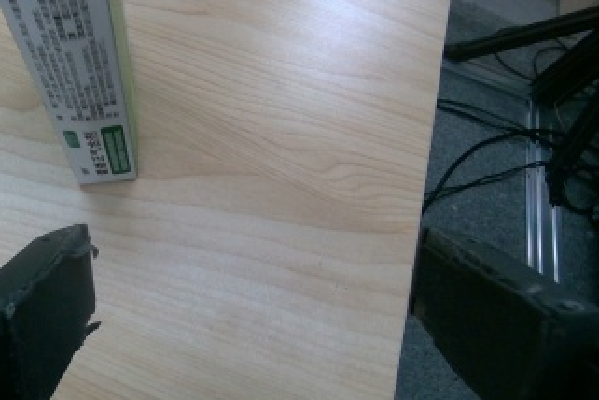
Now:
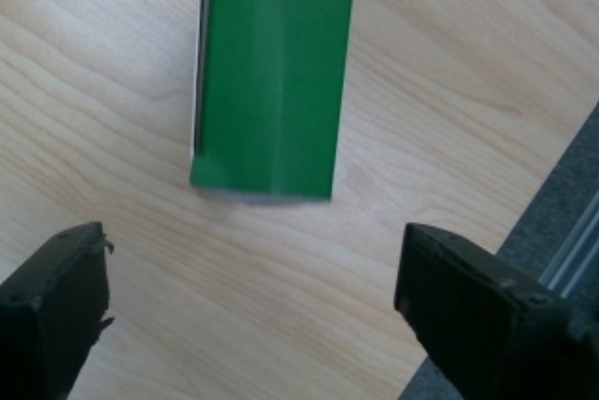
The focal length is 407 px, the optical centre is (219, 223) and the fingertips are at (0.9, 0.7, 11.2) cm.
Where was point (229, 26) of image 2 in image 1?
out of view
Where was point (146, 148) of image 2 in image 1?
[18, 154]
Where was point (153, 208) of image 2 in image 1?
[29, 211]
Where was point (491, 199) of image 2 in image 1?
[392, 147]
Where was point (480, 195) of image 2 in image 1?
[380, 146]
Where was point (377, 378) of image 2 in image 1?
[358, 367]
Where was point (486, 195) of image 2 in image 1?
[385, 145]
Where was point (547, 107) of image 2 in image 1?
[401, 71]
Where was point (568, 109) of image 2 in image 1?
[419, 70]
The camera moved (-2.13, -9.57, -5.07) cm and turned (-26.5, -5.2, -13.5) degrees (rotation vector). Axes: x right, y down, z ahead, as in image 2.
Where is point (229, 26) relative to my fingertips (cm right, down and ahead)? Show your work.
Match in image 1: out of view, so can't triangulate
Depth: about 12.7 cm
Right of the camera = (x - centre x) * depth / focal length = (229 - 219) * 12.7 / 407 = 0.3 cm
Down from the camera = (y - centre y) * depth / focal length = (26 - 223) * 12.7 / 407 = -6.1 cm
Offset = (right, down, depth) - fingertips = (0.3, -6.1, 12.7) - (0.9, 0.7, 11.2) = (-0.6, -6.8, 1.5) cm
Is that point where the fingertips would close? no
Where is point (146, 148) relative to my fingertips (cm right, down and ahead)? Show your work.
Match in image 1: (18, 154)
Lens distortion: small
Without the rotation = (18, 154) rotated by (26.5, 5.2, 13.5) degrees = (70, -119)
Parallax in y = -119 - 148 = -267 px
Pixels from centre = -119 - 223 = -342 px
Depth = (focal length * move down - pixels from centre * move ahead) / parallax = (407 * (-9.57) - (-342) * (-5.07)) / (-267) = (-3894.99 - 1733.94) / (-267) = -5628.93 / (-267) = 21.1 cm
Right of the camera = (x - centre x) * depth / focal length = (146 - 219) * 21.1 / 407 = -3.8 cm
Down from the camera = (y - centre y) * depth / focal length = (148 - 223) * 21.1 / 407 = -3.9 cm
Offset = (right, down, depth) - fingertips = (-3.8, -3.9, 21.1) - (0.9, 0.7, 11.2) = (-4.7, -4.6, 9.9) cm
Is that point where the fingertips would close? no
